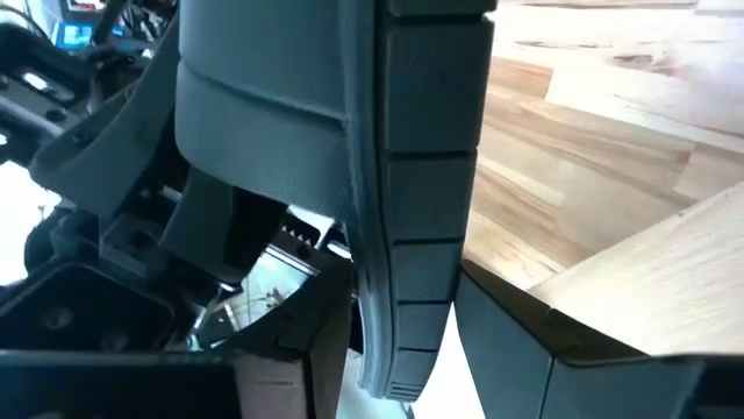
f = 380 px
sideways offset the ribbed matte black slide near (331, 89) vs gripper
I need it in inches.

0.7 in left

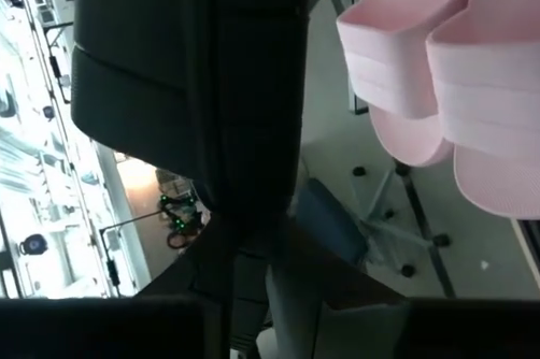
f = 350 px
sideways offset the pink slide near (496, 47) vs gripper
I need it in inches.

4.8 in right

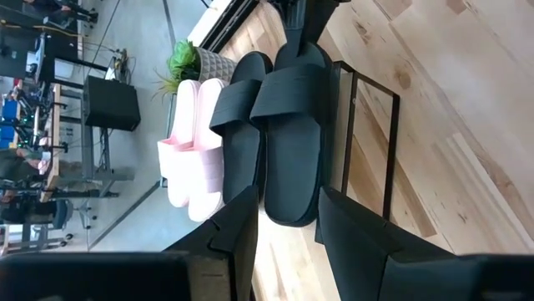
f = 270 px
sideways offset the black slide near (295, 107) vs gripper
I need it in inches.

0.7 in right

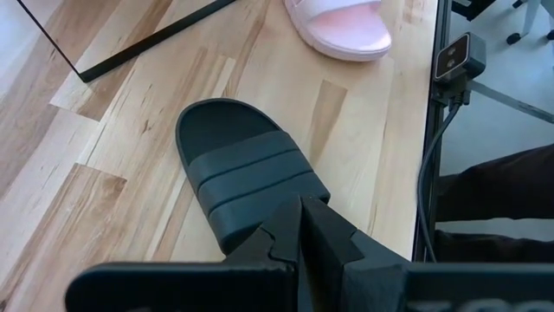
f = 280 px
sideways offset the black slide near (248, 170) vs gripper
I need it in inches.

1.3 in left

